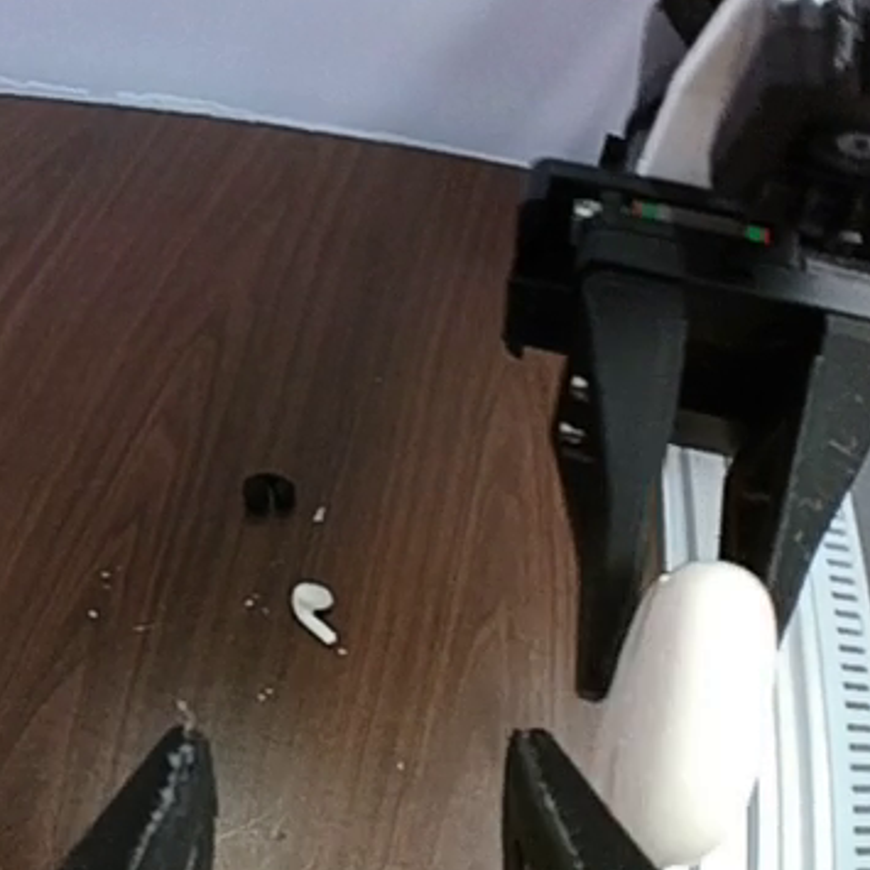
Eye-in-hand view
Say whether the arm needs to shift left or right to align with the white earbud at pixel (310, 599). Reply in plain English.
Left, that's it.
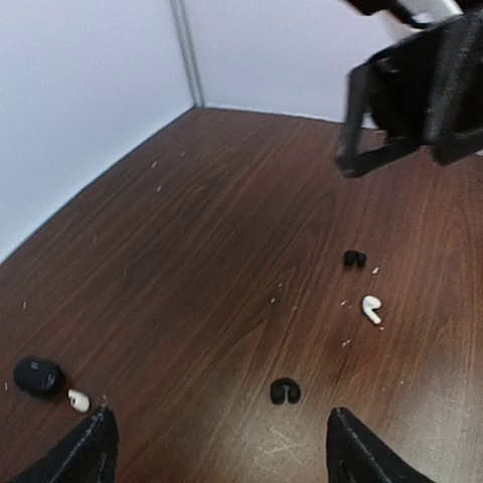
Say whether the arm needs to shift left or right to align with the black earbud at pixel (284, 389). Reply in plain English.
Right, that's it.
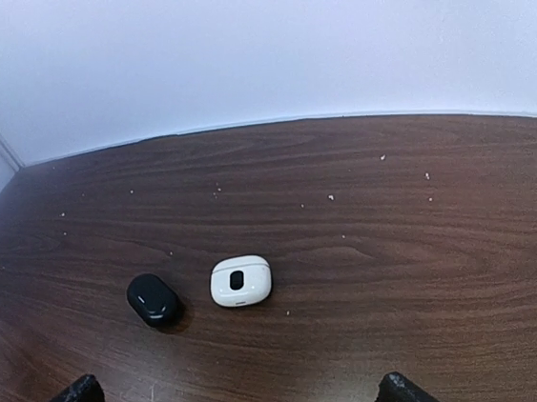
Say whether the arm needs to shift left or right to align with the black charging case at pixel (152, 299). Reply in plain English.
Left, that's it.
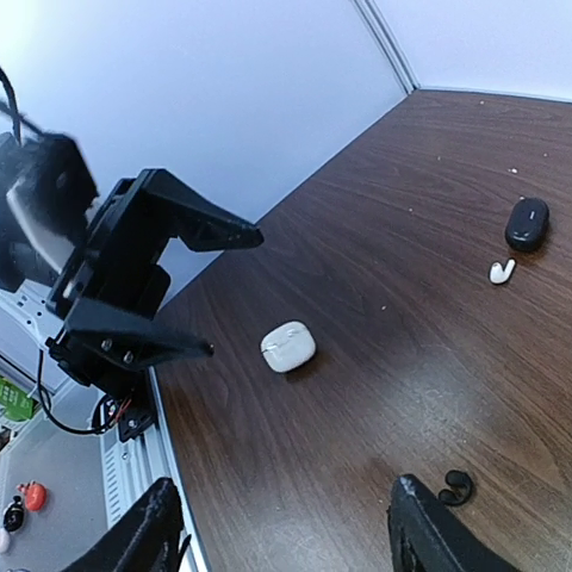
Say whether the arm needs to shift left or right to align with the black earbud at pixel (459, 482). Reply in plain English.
Right, that's it.
